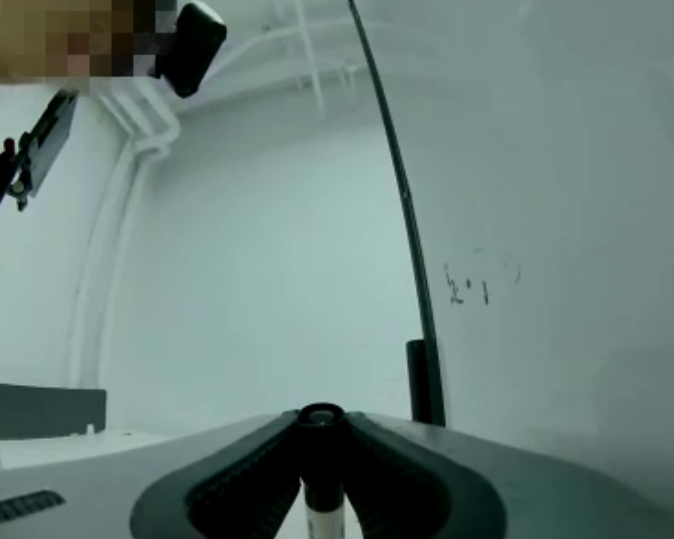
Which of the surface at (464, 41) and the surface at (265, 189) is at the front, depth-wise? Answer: The surface at (464, 41)
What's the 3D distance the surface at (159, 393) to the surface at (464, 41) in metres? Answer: 2.06 metres
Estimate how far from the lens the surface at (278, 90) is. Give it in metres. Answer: 2.29 metres
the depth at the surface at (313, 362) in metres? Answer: 1.49 metres
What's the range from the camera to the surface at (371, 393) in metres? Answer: 1.41 metres
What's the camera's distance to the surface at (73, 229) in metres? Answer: 1.43 metres
